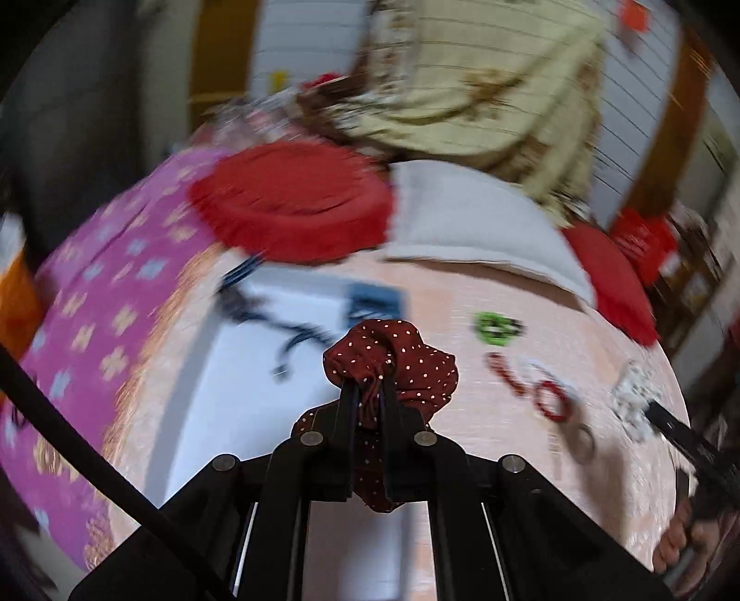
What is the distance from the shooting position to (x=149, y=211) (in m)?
0.405

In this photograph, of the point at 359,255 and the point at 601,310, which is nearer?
the point at 359,255

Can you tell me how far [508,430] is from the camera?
267 mm

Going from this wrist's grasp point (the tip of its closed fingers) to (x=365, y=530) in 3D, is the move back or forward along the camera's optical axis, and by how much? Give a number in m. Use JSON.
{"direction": "forward", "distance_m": 0.048}

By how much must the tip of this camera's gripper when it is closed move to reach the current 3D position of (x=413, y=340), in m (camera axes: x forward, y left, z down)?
(0.011, -0.022, -0.020)

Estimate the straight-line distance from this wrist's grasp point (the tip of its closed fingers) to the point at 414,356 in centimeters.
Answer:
2.5

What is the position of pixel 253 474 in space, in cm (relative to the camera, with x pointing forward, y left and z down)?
(6.5, 3.3, 4.6)

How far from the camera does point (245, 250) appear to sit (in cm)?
35.8

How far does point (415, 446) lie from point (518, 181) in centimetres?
109.3

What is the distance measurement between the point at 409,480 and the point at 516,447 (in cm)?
26.1

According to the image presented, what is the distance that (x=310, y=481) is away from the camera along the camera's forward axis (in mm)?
65

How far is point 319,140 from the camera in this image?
0.718 m

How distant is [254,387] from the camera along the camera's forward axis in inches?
9.64

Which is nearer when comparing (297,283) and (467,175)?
(297,283)

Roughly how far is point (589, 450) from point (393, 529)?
0.279 meters

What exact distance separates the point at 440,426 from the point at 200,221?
47.0cm

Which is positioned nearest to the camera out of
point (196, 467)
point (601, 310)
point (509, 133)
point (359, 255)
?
point (196, 467)

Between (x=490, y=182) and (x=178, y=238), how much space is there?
56.8 cm

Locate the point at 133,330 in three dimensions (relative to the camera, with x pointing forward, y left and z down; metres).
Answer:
(0.252, 0.282, 0.024)

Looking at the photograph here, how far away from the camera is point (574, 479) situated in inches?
8.97

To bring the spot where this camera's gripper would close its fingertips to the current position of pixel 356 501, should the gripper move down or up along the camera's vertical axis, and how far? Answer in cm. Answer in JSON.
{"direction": "down", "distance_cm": 12.1}

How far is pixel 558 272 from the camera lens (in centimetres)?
41.1

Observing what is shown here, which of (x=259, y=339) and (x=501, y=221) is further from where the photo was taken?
(x=501, y=221)

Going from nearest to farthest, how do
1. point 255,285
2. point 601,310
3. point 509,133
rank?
point 255,285 < point 601,310 < point 509,133

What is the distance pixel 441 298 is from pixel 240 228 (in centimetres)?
29.7

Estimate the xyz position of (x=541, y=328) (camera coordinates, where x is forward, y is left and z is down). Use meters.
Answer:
(0.396, -0.274, 0.029)

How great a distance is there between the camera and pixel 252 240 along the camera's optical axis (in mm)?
353
